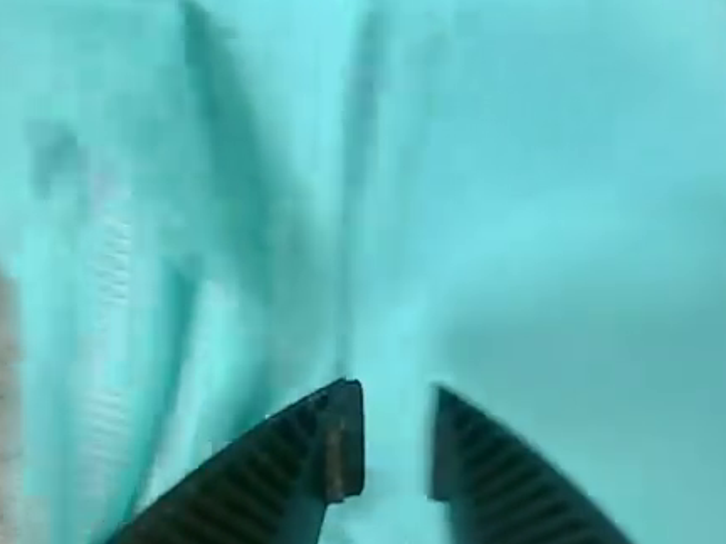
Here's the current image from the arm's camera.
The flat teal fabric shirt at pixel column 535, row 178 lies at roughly 13.8 cm from the camera.
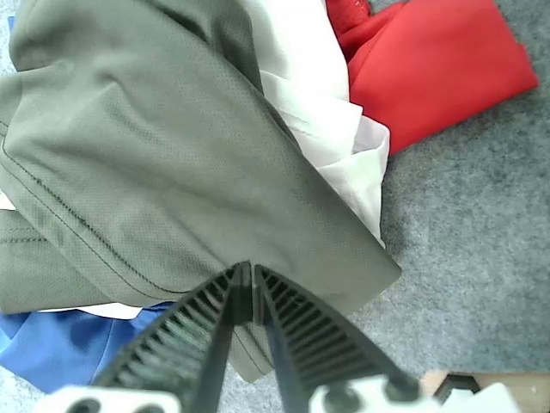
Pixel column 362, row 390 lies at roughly 7.5 cm from the camera.
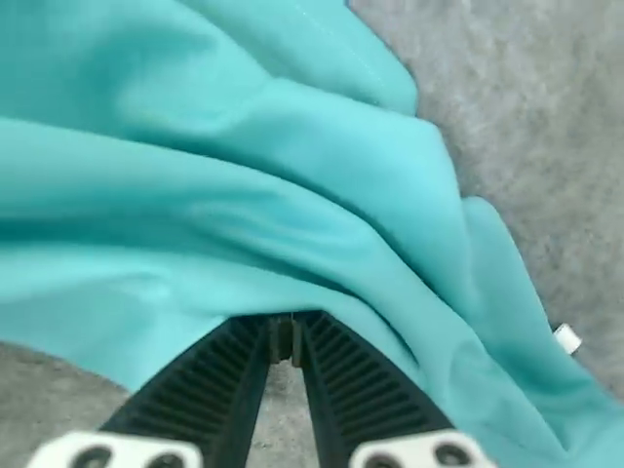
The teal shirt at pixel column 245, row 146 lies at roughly 13.5 cm from the camera.
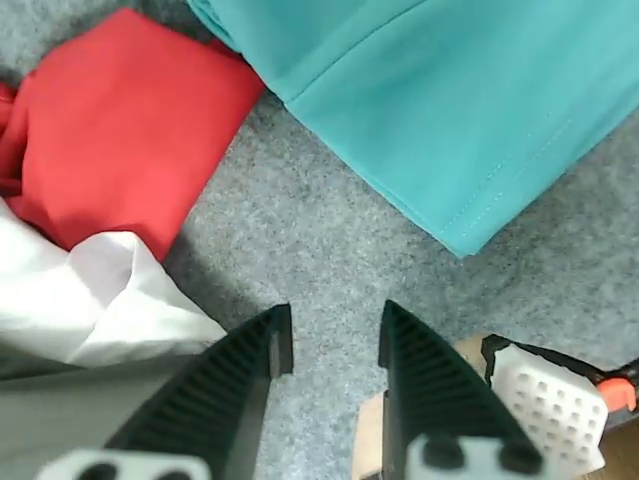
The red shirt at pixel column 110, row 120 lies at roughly 14.4 cm from the camera.
